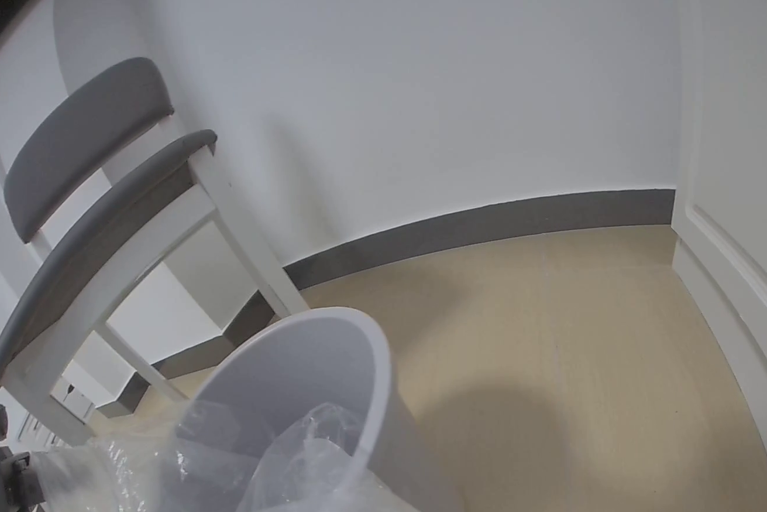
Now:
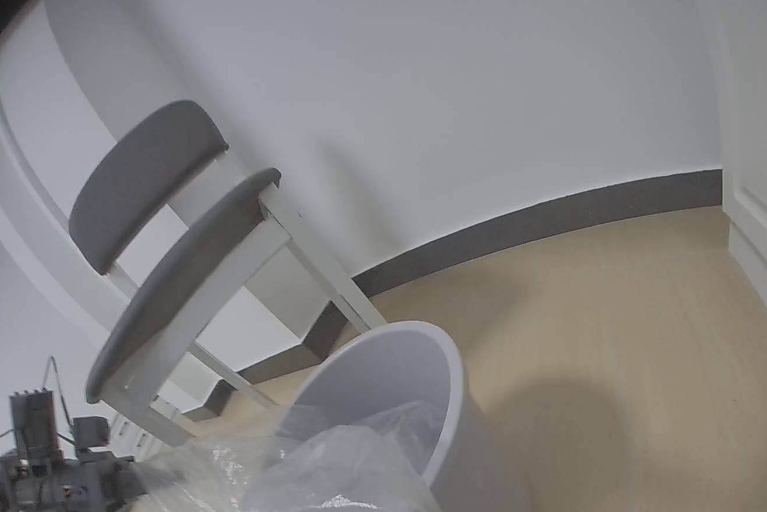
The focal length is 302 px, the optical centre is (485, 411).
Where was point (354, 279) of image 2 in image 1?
[286, 269]
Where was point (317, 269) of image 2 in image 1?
[241, 246]
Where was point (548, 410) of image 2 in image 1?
[484, 417]
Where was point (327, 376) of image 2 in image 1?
[238, 366]
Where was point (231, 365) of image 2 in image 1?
[146, 356]
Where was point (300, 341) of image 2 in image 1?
[221, 332]
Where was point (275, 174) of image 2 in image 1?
[211, 136]
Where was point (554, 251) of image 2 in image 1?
[499, 255]
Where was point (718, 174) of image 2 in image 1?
[670, 193]
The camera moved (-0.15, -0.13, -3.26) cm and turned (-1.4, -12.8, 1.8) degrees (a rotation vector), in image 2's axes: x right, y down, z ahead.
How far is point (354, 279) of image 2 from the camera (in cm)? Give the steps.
Same point in image 1: (286, 269)
Lens distortion: too large to triangulate
Estimated depth ≈ 91.7 cm
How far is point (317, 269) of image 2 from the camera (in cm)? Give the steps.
Same point in image 1: (241, 246)
Lens distortion: too large to triangulate
Estimated depth ≈ 35.8 cm
